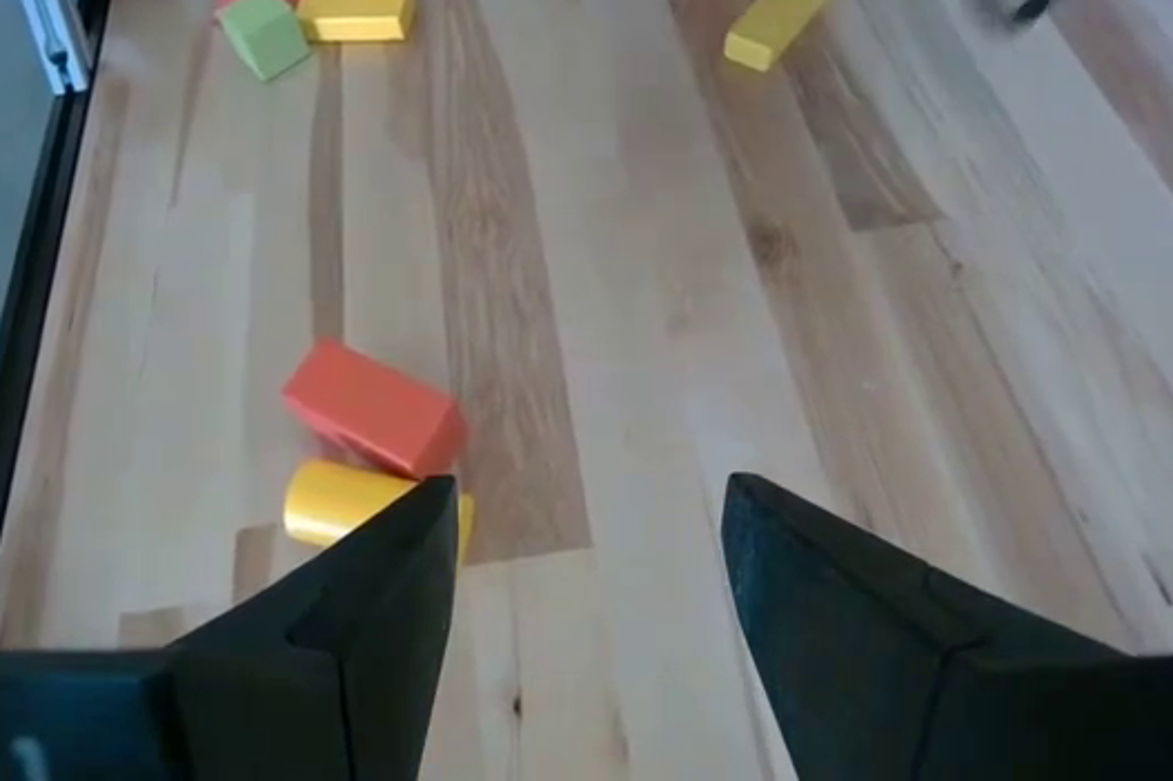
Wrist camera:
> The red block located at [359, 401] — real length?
6.7 cm, roughly.
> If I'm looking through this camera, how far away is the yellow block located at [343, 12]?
Estimated at 38.3 cm.
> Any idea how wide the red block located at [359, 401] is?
It measures about 3.3 cm.
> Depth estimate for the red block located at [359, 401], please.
I'd estimate 26.3 cm.
